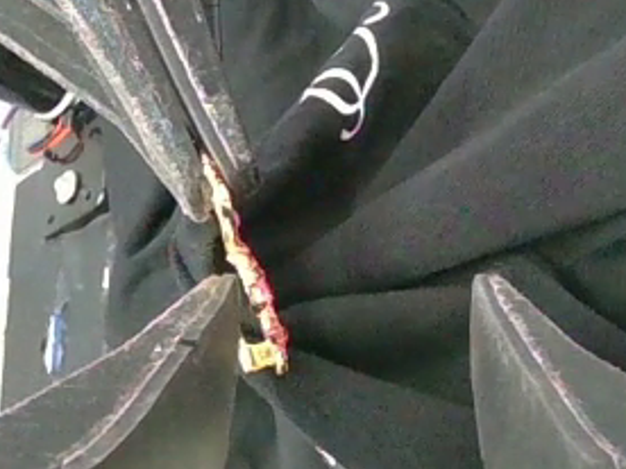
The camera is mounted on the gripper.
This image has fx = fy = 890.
[request] How far does the camera sit from the surface at [184, 114]?
[reply] Depth: 14.9 cm.
[request] In this image, which is closer: the surface at [454, 266] or the surface at [148, 66]?
[reply] The surface at [148, 66] is in front.
[request] Is the surface at [416, 91] at less than 20 cm from the camera? Return a boolean.
[reply] False
[request] How far do you reckon the surface at [282, 202] is from the surface at [416, 91]?
[reply] It comes to 6.0 cm.
[request] distance camera the surface at [282, 202]
[reply] The camera is 25.9 cm from the surface at [282, 202].
[request] how far is it the surface at [454, 266] to the surface at [166, 57]
[reply] Best guess: 11.0 cm.
[request] Tell me the distance from the viewpoint to the surface at [121, 354].
[reply] 10.8 cm from the camera.
